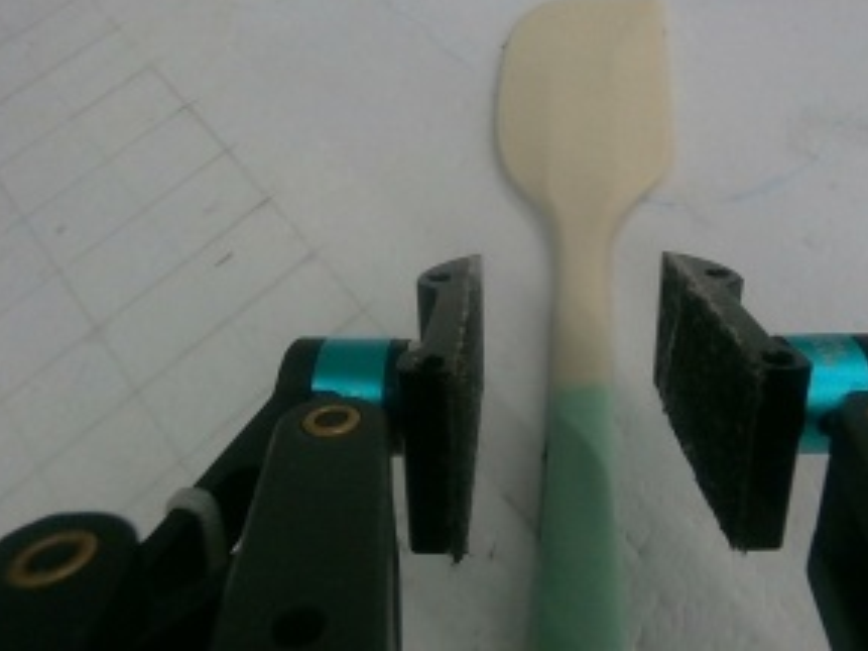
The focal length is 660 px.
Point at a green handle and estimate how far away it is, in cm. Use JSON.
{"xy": [579, 573], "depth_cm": 11.7}
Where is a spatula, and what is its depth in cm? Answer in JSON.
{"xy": [582, 107], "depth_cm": 16.1}
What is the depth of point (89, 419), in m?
0.14
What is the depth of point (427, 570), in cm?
12.3
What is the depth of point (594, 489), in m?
0.12
